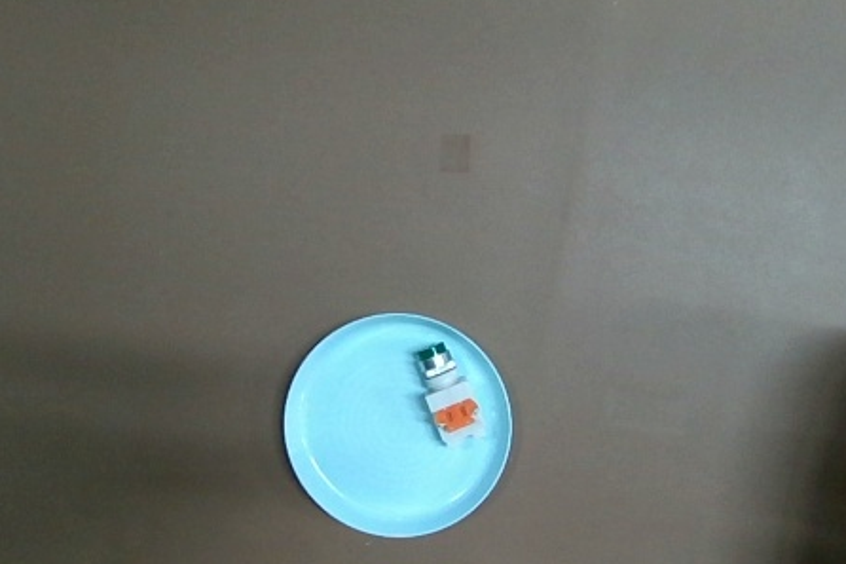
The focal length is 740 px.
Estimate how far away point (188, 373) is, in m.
0.610
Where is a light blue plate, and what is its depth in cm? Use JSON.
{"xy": [372, 460], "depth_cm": 61.1}
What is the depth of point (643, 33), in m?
0.564
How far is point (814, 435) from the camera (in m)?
0.599
